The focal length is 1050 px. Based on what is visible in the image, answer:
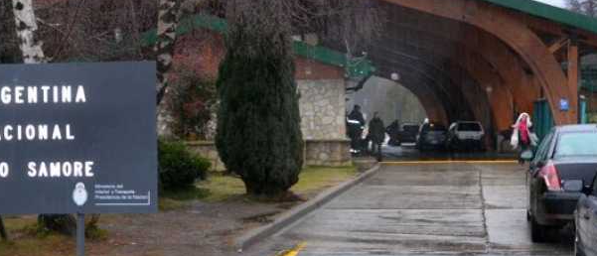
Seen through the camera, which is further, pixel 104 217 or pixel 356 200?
pixel 356 200

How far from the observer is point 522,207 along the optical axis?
2051 centimetres

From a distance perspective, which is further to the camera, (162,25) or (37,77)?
(162,25)

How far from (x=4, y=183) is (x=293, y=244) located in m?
4.72

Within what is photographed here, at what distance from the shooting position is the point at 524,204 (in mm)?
21084

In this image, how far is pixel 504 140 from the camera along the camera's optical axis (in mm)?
50075

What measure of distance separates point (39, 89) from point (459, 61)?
44.0 metres

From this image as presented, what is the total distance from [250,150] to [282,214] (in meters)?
2.29

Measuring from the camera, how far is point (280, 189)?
20673 millimetres

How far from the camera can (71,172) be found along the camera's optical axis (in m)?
11.8

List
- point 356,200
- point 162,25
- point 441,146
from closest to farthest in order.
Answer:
1. point 162,25
2. point 356,200
3. point 441,146

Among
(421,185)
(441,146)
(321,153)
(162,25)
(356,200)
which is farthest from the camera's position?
(441,146)

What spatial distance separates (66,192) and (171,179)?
9357 millimetres

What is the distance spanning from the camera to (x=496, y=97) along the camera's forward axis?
171 ft

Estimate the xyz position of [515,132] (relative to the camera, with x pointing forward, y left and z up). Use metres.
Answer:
(36.35, -7.51, -0.15)

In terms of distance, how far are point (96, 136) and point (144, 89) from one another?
738mm

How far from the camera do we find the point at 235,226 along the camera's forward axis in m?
16.5

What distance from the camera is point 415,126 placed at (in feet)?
243

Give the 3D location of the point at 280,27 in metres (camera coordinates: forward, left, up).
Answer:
(19.25, 0.32, 1.83)

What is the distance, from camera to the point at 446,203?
21.6 metres

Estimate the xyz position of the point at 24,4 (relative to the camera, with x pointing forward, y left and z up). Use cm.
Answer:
(1372, 351, 158)

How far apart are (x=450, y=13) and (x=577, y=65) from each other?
19.4 ft
